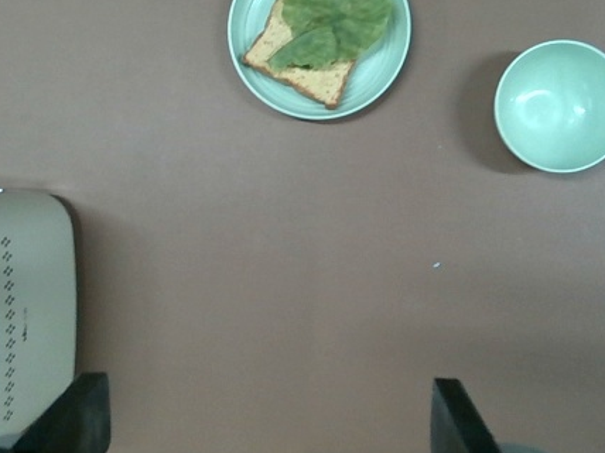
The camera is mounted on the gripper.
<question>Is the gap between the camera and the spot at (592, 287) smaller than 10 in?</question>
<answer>No</answer>
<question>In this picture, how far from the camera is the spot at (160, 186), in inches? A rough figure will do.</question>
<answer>25 in</answer>
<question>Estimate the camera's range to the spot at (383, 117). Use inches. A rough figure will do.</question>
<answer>24 in</answer>
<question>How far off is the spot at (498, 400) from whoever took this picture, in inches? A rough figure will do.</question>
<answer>24 in</answer>
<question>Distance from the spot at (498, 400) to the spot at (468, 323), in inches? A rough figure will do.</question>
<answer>4 in</answer>
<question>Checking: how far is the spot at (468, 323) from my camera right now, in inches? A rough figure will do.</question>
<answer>24 in</answer>
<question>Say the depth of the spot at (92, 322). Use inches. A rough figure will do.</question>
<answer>25 in</answer>
